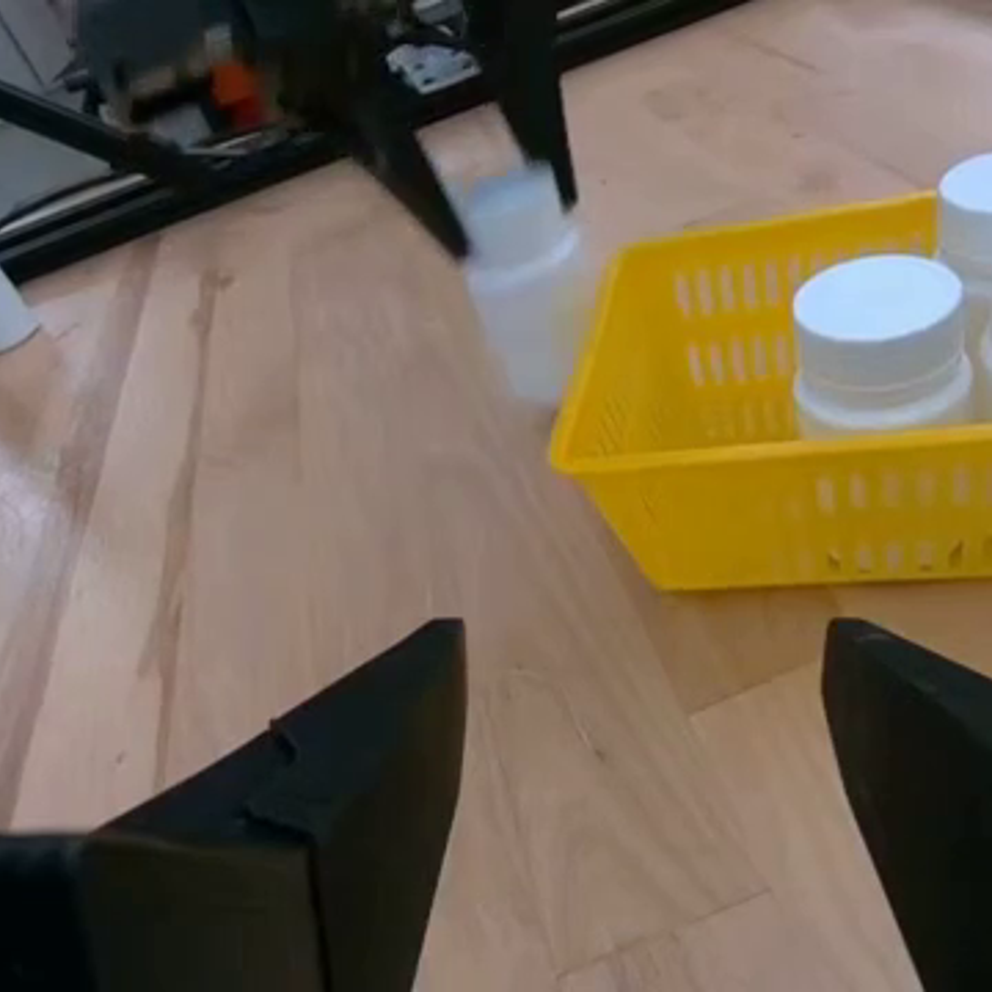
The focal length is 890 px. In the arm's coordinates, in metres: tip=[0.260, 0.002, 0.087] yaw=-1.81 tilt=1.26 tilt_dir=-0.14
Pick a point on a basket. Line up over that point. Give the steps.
Basket: at (910, 511)
Where the gripper would land: (767, 985)
Gap right in the image ≈ 0.054 m
Gap up in the image ≈ 0.084 m
Image right, in the arm's axes = (cos(yaw), sin(yaw)) = (cos(-1.81), sin(-1.81)) = (-0.237, -0.972)
Image up, in the arm's axes = (-sin(yaw), cos(yaw)) = (0.972, -0.237)
Move = gap right × image right + gap up × image up = 0.054 × (-0.237, -0.972) + 0.084 × (0.972, -0.237) = (0.069, -0.072) m
Goal = tip + move = (0.260, 0.002) + (0.069, -0.072) = (0.329, -0.070) m
Distance to move = √(0.069² + (-0.072)²) = 0.100 m
Lined up before moving (within 0.02 m)? 0.100 ≥ 0.02, so no
